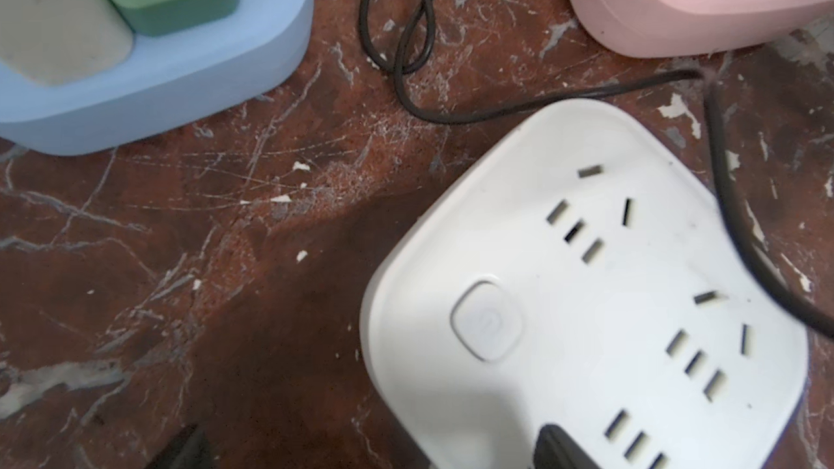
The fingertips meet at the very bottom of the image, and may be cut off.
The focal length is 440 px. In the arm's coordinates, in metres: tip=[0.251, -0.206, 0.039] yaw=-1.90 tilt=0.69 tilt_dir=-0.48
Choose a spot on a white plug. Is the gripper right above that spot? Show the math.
White plug: pixel (568, 303)
Going straight down, the gripper lands at: (355, 418)
Offset right in the picture ≈ 0.049 m
Offset up in the picture ≈ 0.029 m
Picture right, in the arm's axes = (cos(yaw), sin(yaw)) = (cos(-1.90), sin(-1.90)) = (-0.323, -0.946)
Picture up, in the arm's axes = (-sin(yaw), cos(yaw)) = (0.946, -0.323)
Move = offset right * picture right + offset up * picture up = 0.049 * (-0.323, -0.946) + 0.029 * (0.946, -0.323) = (0.012, -0.056) m
New position = tip + move = (0.251, -0.206) + (0.012, -0.056) = (0.263, -0.262) m
Length of the move = sqrt(0.012^2 + (-0.056)^2) = 0.057 m
Lined up (within 0.02 m)? 0.057 >= 0.02, so no
